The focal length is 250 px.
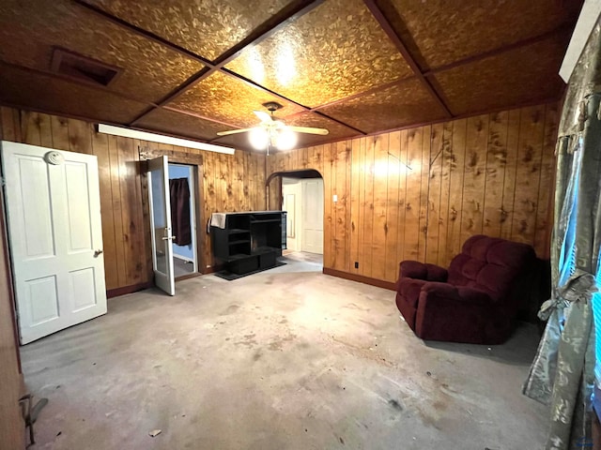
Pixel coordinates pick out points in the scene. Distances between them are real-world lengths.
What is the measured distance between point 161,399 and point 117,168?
318 centimetres

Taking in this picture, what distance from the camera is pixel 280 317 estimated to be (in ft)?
9.59

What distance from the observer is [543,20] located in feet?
4.76

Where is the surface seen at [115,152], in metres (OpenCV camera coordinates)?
(-2.62, -1.03, 3.48)

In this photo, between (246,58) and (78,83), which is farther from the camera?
(78,83)

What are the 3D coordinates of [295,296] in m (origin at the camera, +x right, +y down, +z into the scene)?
(-0.07, 1.04, 3.57)

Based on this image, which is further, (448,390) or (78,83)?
(78,83)

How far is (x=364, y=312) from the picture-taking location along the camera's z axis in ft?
9.98

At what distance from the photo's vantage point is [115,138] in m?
3.48

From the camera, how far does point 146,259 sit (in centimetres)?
388

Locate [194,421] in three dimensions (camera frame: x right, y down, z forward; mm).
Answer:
(-666, 1240, 1555)

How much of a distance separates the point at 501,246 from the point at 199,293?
383 centimetres

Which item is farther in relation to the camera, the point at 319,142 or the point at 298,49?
the point at 319,142

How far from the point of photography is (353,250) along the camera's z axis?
4285mm

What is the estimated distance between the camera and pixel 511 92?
2436 millimetres

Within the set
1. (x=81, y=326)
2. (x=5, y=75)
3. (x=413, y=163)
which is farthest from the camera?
(x=413, y=163)

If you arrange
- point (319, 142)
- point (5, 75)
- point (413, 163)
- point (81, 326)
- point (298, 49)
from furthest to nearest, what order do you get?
point (319, 142) > point (413, 163) > point (81, 326) > point (5, 75) > point (298, 49)

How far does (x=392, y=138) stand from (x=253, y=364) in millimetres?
3450

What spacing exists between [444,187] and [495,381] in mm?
2277

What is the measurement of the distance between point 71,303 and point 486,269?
4.45 metres

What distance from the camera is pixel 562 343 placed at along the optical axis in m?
1.28

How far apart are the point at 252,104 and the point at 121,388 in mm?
2795

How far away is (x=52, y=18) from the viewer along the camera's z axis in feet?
4.78
